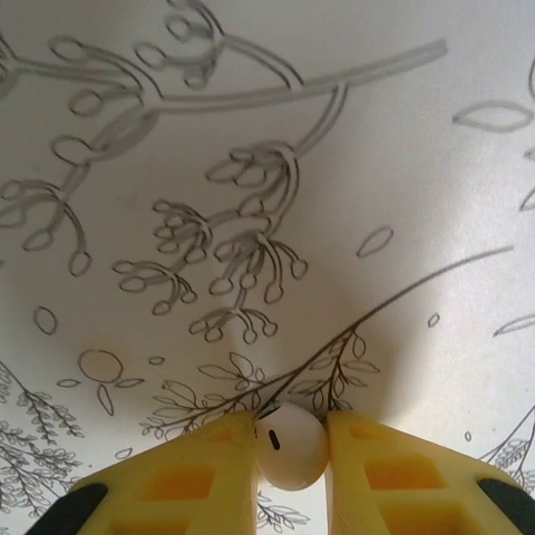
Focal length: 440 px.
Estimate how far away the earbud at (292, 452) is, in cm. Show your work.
True size ≈ 1.6 cm
Edges: (292, 404), (292, 489)
Size in pixels = 489 - 404 = 85 px
Depth = focal length * true size / size in pixels = 440 * 1.6 / 85 = 8.3 cm
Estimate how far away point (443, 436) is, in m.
0.09
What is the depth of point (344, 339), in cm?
8.1
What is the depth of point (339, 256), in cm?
7.2
